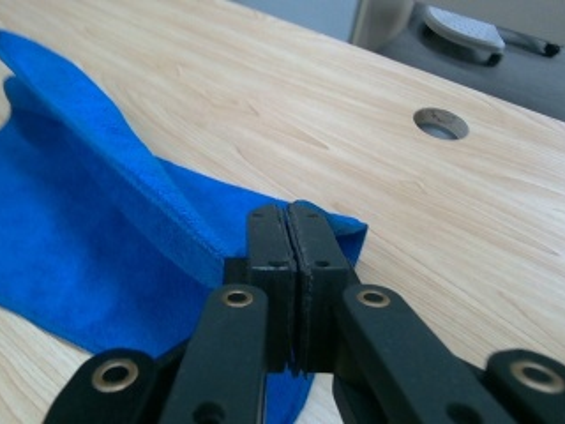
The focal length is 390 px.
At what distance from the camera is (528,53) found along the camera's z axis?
182.1 centimetres

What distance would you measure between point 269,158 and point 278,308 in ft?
0.783

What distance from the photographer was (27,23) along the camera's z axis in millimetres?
418

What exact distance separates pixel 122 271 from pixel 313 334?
0.179 m

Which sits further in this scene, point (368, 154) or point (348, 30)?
point (348, 30)

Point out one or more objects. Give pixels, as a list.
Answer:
- cloth (105, 140)

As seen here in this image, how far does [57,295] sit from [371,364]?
207 millimetres

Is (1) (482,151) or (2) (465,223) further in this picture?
(1) (482,151)

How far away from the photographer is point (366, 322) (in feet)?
0.211

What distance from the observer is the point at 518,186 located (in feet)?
1.049

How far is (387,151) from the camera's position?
0.332 metres

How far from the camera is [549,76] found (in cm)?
169.8

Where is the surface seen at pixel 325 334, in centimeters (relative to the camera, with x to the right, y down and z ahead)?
(0.9, 2.5, 7.9)

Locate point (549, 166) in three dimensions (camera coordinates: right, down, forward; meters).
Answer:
(0.223, -0.038, 0.342)

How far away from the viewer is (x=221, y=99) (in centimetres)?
35.7

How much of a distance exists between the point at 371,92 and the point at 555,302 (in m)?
0.238

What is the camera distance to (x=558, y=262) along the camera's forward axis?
0.272m

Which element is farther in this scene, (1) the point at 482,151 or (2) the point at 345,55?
(2) the point at 345,55
